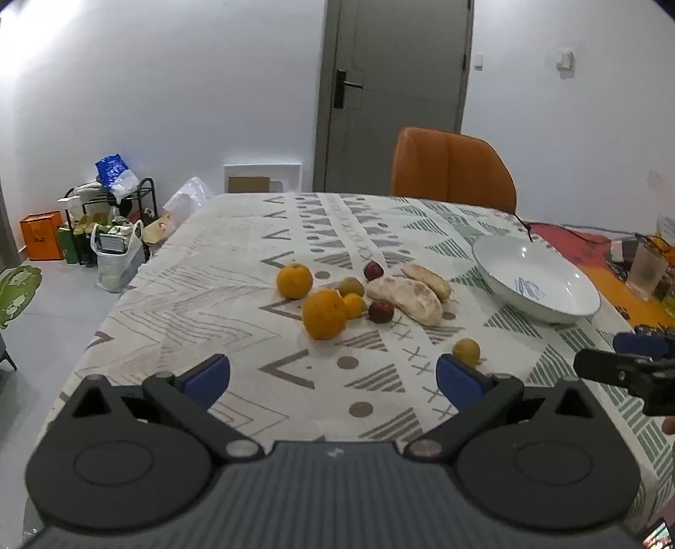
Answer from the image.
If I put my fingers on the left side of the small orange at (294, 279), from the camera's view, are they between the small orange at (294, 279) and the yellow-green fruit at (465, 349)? no
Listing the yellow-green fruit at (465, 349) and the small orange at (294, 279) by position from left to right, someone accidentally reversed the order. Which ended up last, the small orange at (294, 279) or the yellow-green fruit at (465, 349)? the small orange
